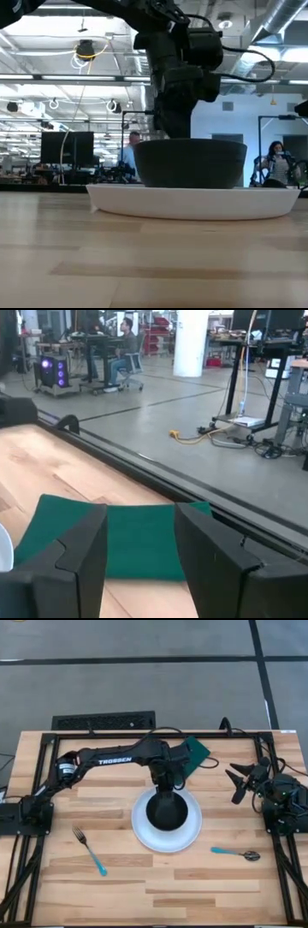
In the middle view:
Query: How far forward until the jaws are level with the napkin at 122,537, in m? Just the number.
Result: 0.182
